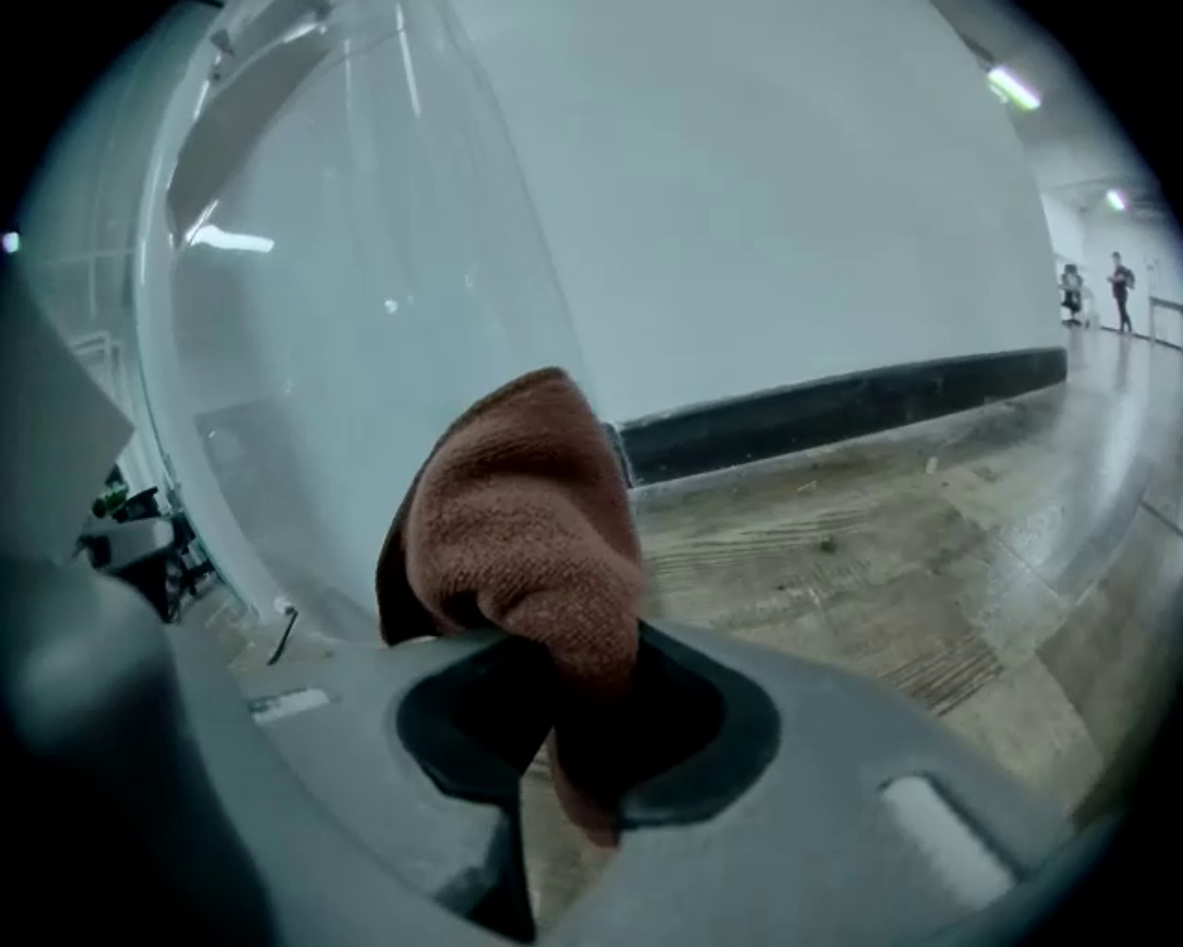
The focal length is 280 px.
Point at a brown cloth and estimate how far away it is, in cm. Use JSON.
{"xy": [511, 531], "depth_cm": 7.2}
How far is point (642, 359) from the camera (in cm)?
34.3
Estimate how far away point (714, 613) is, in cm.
19.4
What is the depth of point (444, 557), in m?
0.07
